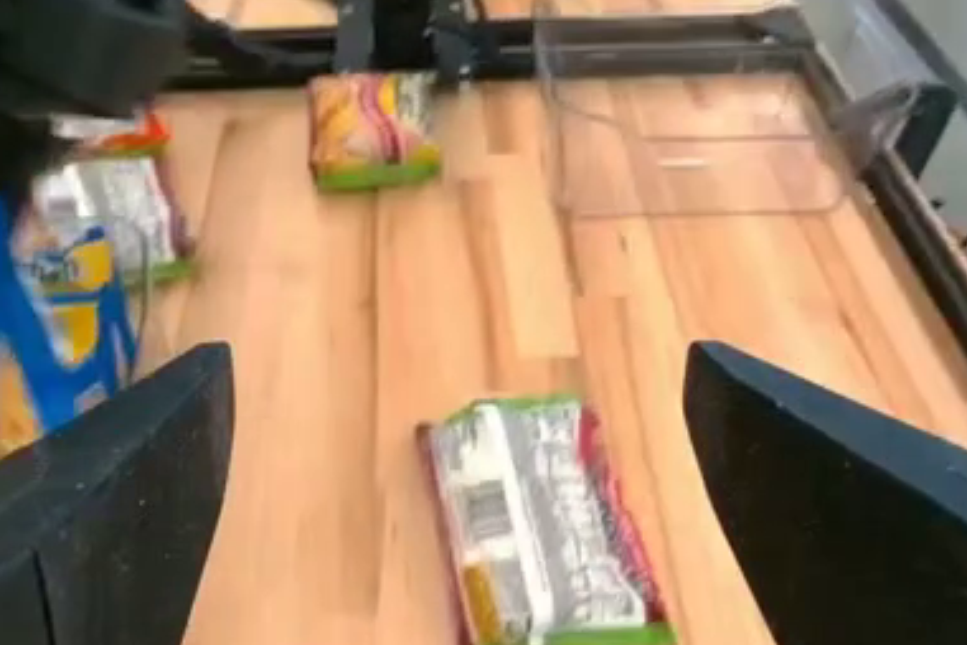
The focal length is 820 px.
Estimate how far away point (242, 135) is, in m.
0.724
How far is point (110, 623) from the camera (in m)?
0.069
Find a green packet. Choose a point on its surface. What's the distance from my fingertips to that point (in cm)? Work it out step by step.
Where the fingertips would meet: pixel (470, 371), depth ≈ 10.9 cm
Green packet: pixel (559, 595), depth ≈ 41.6 cm
Forward = object depth - fingertip depth = 41.6 - 10.9 = 30.7 cm
Right of the fingertips ≈ 7.6 cm
Down from the fingertips ≈ 16.6 cm
Distance = sqrt(forward^2 + right^2 + down^2) = sqrt(30.7^2 + 7.6^2 + 16.6^2) = 35.7 cm
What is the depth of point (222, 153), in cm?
70.8
